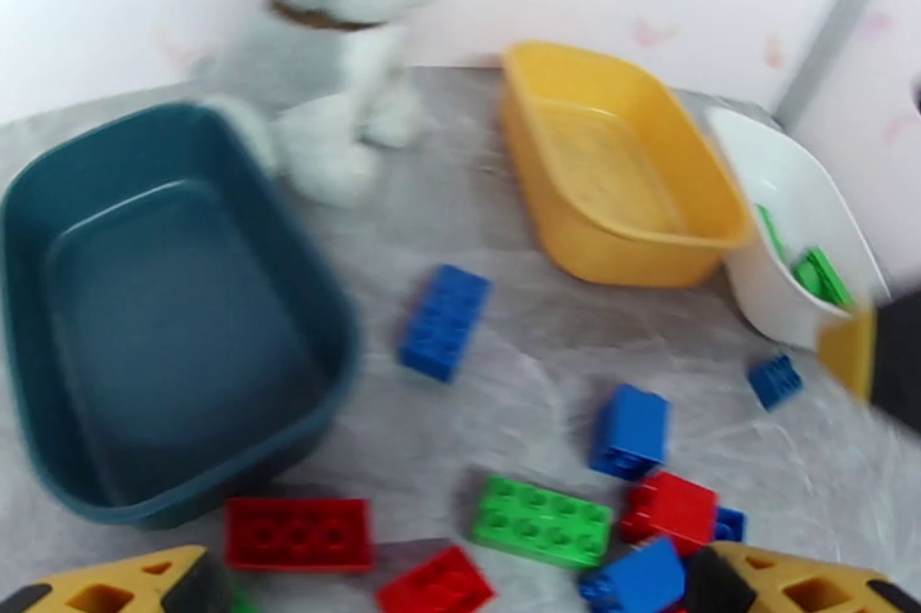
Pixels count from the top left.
Hey, quick one: is the empty dark teal container @ (155, 314) or the green brick @ (540, 522) farther from the gripper's fingertips?
Answer: the empty dark teal container
The red brick @ (299, 533) is the destination. Which way should the empty dark teal container @ (155, 314) be pushed: left or right?
Answer: right
Quick check: if the gripper pushes 40 mm straight ahead, do the fingertips stop short of the red brick @ (299, 533)? Yes or no?
Answer: yes
